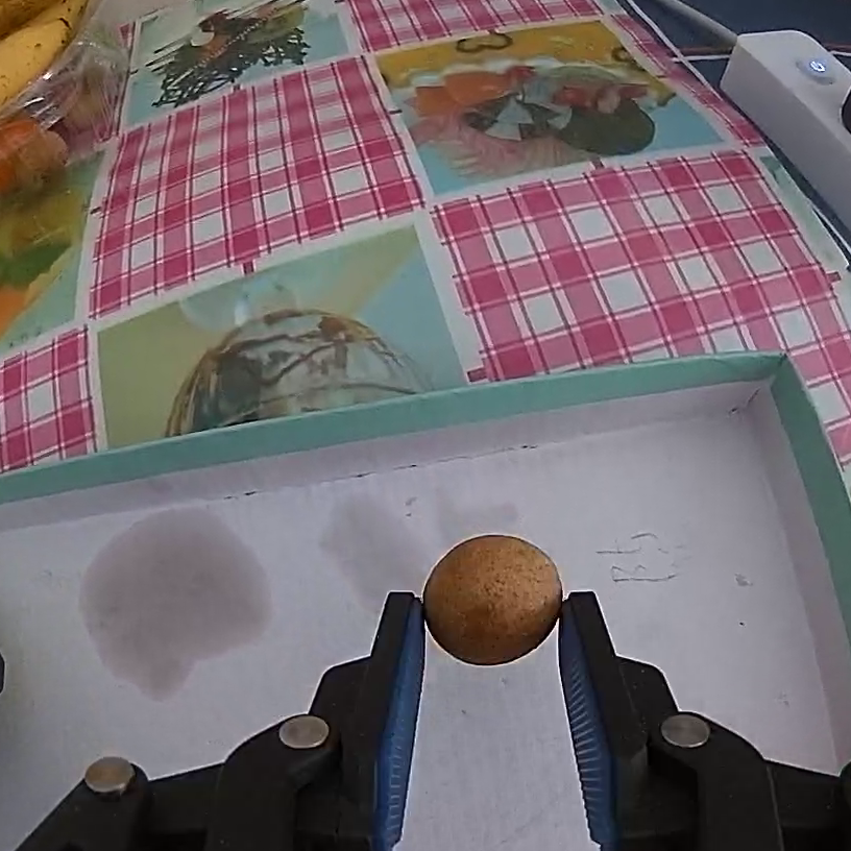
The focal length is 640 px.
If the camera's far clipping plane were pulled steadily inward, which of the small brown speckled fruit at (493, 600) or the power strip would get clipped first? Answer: the power strip
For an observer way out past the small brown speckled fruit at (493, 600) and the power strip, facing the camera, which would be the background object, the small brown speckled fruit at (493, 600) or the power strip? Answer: the small brown speckled fruit
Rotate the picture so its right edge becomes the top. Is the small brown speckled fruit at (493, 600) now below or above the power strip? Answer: below
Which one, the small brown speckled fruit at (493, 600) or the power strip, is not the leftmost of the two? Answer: the power strip
